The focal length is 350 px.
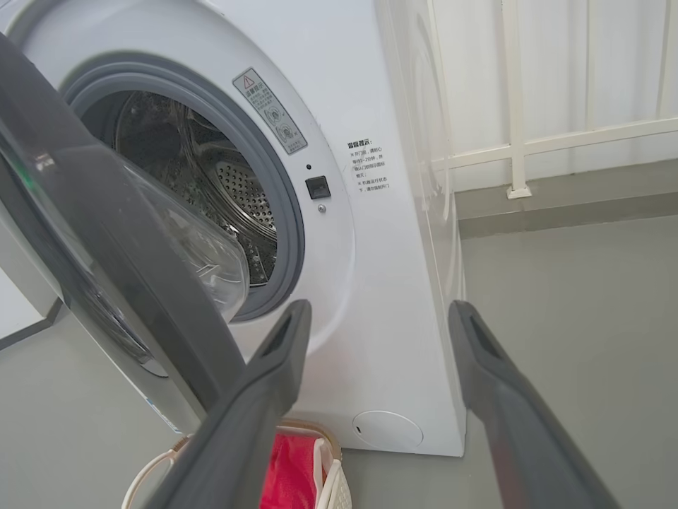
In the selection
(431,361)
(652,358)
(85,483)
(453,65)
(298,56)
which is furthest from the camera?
(453,65)

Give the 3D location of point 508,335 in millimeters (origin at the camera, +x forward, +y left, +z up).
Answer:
(650, -338, -162)

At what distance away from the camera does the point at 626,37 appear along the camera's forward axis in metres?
0.78

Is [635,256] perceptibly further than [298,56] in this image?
Yes

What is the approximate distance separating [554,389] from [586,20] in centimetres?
89.4

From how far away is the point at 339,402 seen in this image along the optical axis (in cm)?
46.9

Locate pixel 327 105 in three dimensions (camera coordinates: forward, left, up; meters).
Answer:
(0.285, 0.008, 0.122)

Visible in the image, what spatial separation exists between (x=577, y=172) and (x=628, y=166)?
0.14 meters

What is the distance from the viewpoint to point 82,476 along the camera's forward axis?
0.69 metres

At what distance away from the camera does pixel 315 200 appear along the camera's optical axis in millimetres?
352

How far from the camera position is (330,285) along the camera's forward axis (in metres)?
0.40

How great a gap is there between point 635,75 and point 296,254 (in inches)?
40.79

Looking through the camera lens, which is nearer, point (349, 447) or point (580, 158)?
point (349, 447)

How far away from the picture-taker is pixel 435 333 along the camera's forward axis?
0.36 metres

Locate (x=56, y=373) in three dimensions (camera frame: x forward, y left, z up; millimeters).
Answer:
(1061, 828, -351)

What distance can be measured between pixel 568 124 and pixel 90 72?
1071mm

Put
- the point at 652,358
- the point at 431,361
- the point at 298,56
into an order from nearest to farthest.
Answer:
1. the point at 298,56
2. the point at 431,361
3. the point at 652,358

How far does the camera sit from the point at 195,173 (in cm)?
70.7

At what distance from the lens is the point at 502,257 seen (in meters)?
0.89

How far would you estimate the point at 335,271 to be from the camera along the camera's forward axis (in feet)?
1.26

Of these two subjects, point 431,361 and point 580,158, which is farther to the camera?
point 580,158

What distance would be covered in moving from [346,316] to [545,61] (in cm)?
92.4

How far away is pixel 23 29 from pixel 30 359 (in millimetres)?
1229
